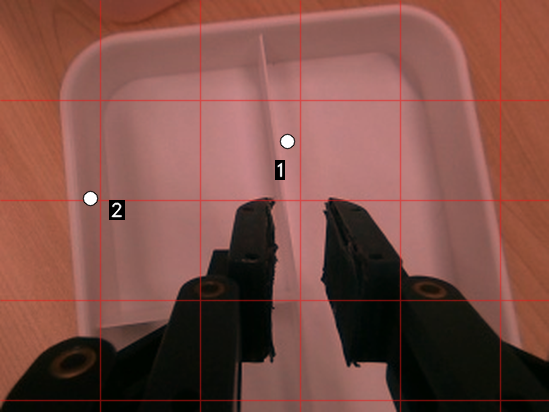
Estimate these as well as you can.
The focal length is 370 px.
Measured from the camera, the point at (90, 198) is 15 centimeters away.
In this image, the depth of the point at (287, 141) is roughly 17 centimeters.
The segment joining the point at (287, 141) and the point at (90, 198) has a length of 9 centimeters.
